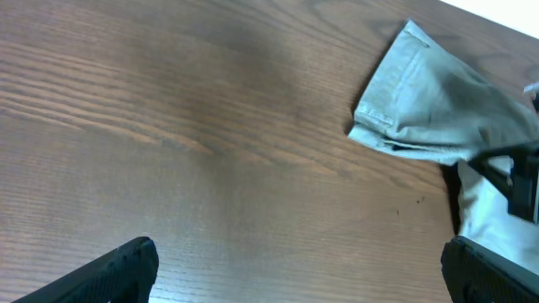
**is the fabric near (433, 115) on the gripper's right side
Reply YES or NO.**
YES.

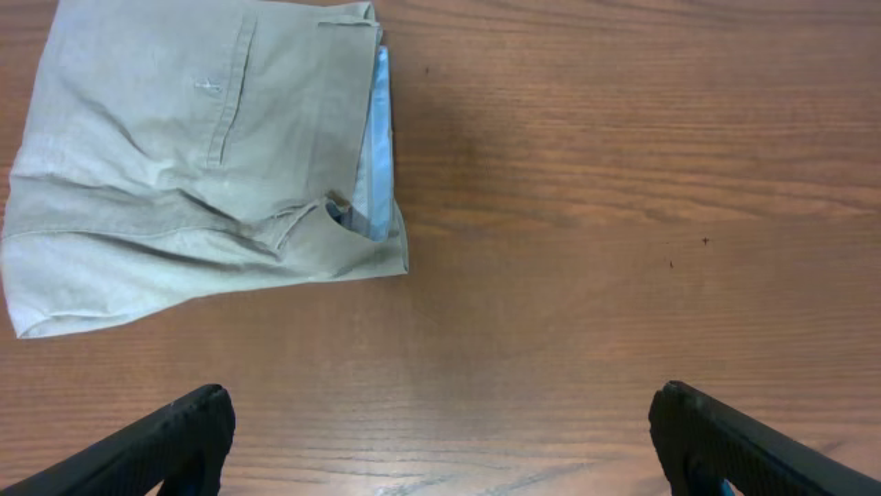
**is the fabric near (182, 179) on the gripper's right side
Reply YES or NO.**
NO.

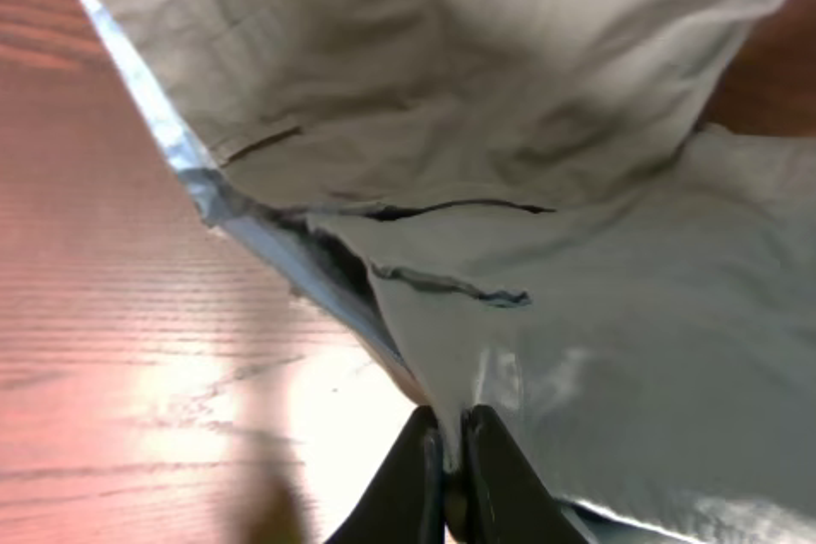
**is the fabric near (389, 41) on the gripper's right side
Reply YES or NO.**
NO.

